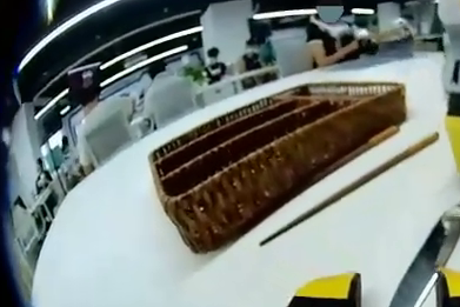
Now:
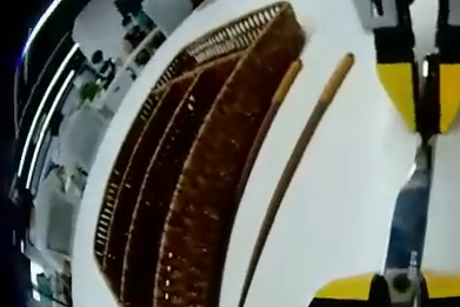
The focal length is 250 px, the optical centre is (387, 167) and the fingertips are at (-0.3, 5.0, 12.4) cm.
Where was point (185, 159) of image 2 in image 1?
[275, 140]
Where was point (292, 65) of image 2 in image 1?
[391, 127]
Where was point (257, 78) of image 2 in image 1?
[361, 122]
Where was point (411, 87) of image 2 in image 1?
out of view
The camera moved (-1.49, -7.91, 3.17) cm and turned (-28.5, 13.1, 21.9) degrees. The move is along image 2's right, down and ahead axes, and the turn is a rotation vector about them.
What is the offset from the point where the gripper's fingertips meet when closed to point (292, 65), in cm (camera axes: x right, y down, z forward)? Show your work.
In image 1: (391, 127)
Lens distortion: too large to triangulate
Depth by eye ≈ 21.6 cm
Right of the camera ≈ -9.3 cm
Down from the camera ≈ -10.0 cm
Offset = (right, down, depth) - fingertips = (-9.3, -10.0, 21.6) - (-0.3, 5.0, 12.4) = (-9.0, -15.0, 9.2) cm
Between the fingers? no
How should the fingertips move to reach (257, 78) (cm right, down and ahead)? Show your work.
In image 1: (361, 122)
Lens distortion: too large to triangulate
Depth by eye ≈ 18.3 cm
Right of the camera ≈ -11.2 cm
Down from the camera ≈ -7.7 cm
Offset = (right, down, depth) - fingertips = (-11.2, -7.7, 18.3) - (-0.3, 5.0, 12.4) = (-10.9, -12.7, 5.9) cm
Between the fingers? no
